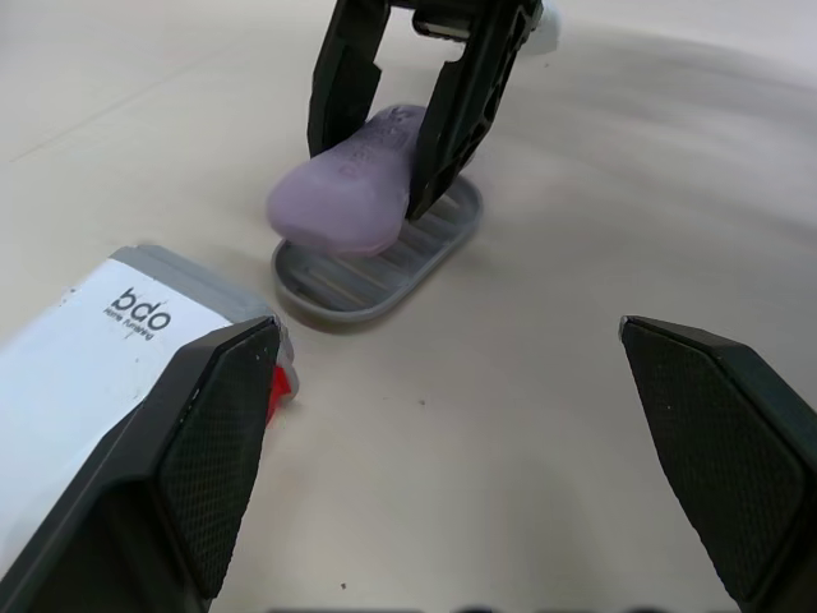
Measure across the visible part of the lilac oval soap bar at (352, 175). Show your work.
Real size ≈ 3.6 cm
Edge pixels: (297, 166), (409, 186)
Size in pixels = √((409 - 297)² + (186 - 166)²) = 114 px
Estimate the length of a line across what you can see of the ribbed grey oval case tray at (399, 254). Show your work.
Real size ≈ 8.0 cm
Edge pixels: (281, 297), (478, 226)
Size in pixels = √((478 - 281)² + (297 - 226)²) = 209 px
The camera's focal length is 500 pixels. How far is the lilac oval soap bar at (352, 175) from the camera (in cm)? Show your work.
Distance from the camera = focal length · real size / size in pixels = 500 · 3.6 / 114 = 15.8 cm
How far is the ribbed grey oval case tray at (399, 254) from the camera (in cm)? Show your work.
Distance from the camera = focal length · real size / size in pixels = 500 · 8.0 / 209 = 19.1 cm
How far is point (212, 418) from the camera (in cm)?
6.9
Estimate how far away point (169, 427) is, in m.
0.062
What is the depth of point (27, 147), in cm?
24.7
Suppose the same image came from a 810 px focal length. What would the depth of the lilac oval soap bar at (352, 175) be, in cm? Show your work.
Distance from the camera = focal length · real size / size in pixels = 810 · 3.6 / 114 = 25.6 cm
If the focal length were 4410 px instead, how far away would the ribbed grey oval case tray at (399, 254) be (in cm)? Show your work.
Distance from the camera = focal length · real size / size in pixels = 4410 · 8.0 / 209 = 168.8 cm
